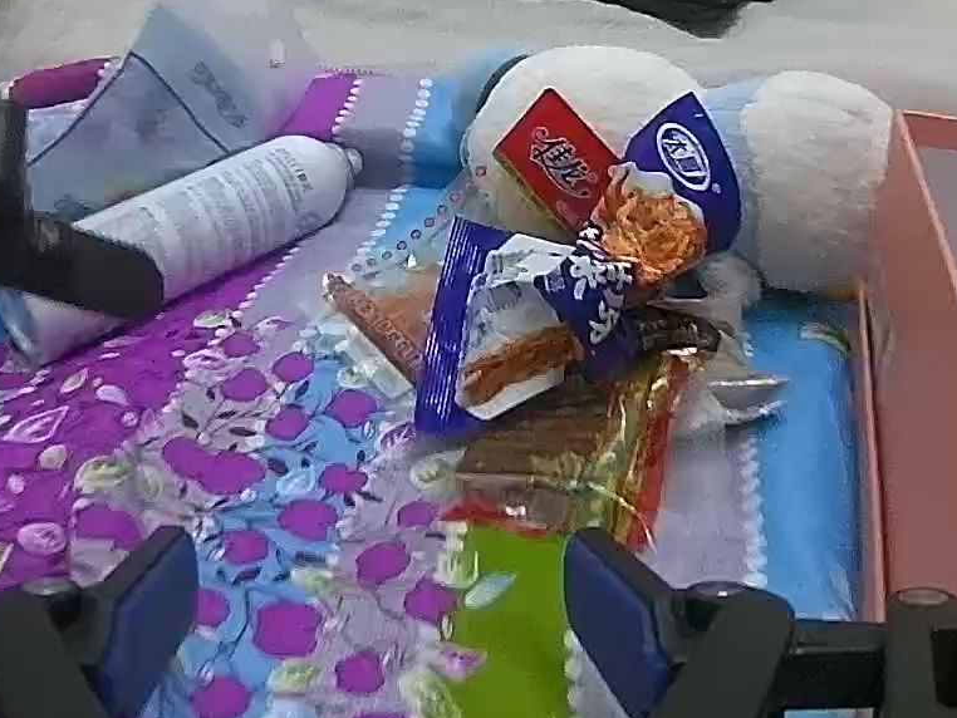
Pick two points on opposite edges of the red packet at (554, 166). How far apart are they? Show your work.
Real size ≈ 4.4 cm
Opposite edges: (529, 192), (592, 129)
Size in pixels = sqrt((592 - 529)^2 + (192 - 129)^2) = 89 px
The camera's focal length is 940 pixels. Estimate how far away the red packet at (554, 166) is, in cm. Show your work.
Distance from the camera = focal length * real size / size in pixels = 940 * 4.4 / 89 = 46.5 cm
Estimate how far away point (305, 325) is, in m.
0.456
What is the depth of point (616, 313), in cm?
36.1
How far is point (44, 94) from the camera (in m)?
0.668
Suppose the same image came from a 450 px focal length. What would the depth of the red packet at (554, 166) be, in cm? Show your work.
Distance from the camera = focal length * real size / size in pixels = 450 * 4.4 / 89 = 22.2 cm
